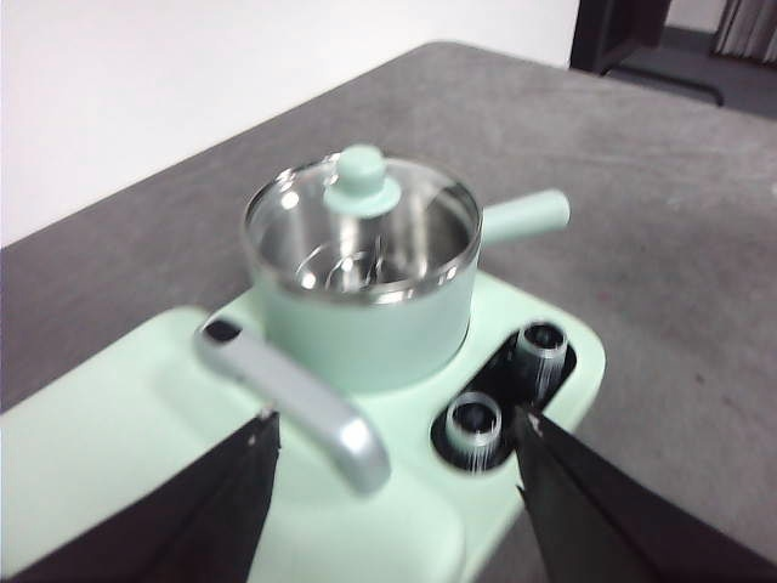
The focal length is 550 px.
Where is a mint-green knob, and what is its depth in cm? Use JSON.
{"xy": [362, 191], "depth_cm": 33.8}
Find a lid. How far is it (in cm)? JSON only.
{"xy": [419, 215], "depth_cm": 41.9}
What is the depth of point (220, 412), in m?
0.323
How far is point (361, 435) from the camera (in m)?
0.269
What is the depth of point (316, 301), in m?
0.317
